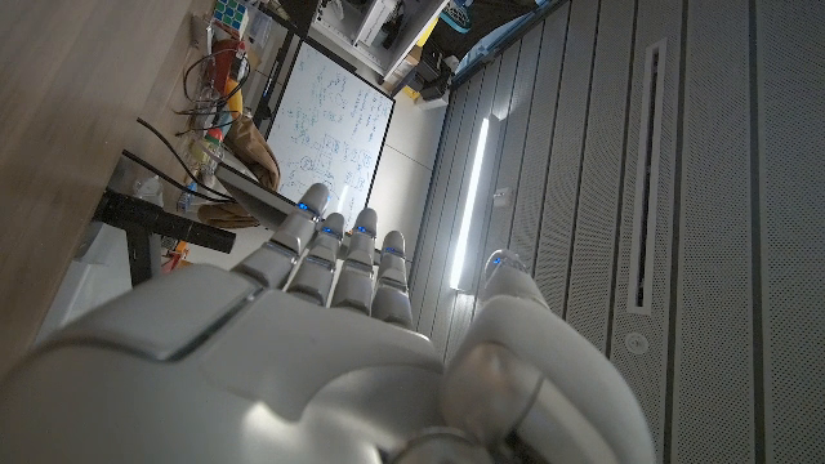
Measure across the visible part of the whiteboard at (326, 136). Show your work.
Physical span: about 72.0 cm
Edge pixels: (274, 117), (378, 155)
Span in the image = sqrt((378 - 274)^2 + (155 - 117)^2) = 111 px
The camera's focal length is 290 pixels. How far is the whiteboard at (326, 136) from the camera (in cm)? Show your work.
Distance from the camera = focal length * physical span / span in the image = 290 * 72.0 / 111 = 188.1 cm
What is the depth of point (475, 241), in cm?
199.0
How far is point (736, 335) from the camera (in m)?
0.917
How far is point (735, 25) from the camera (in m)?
1.137
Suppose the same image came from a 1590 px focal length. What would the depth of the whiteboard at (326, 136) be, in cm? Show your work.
Distance from the camera = focal length * physical span / span in the image = 1590 * 72.0 / 111 = 1031.4 cm
